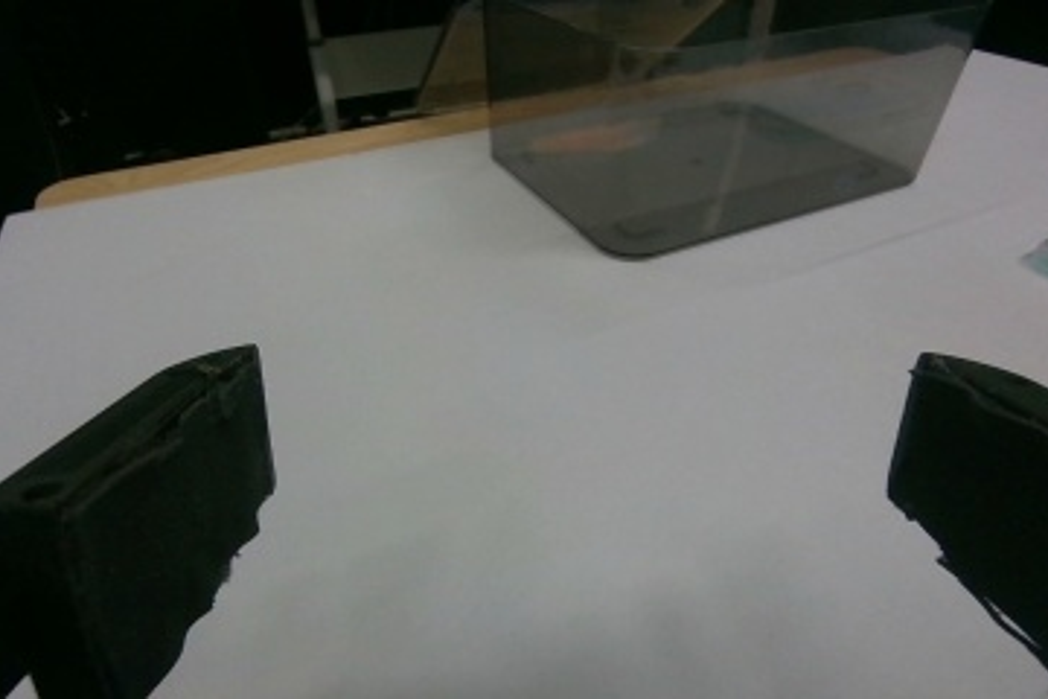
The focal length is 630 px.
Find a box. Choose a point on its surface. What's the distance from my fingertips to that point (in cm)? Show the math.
Where the fingertips would meet: pixel (574, 392), depth: about 11.4 cm
Box: pixel (703, 117), depth: about 27.8 cm
Forward = object depth - fingertip depth = 27.8 - 11.4 = 16.4 cm
Right of the fingertips: about 7.1 cm
Down from the fingertips: about -11.0 cm
Straight-line distance = sqrt(forward^2 + right^2 + down^2) = sqrt(16.4^2 + 7.1^2 + (-11.0)^2) = 21.0 cm
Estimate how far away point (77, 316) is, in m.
0.28
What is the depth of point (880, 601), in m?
0.18
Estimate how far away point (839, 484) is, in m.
0.21
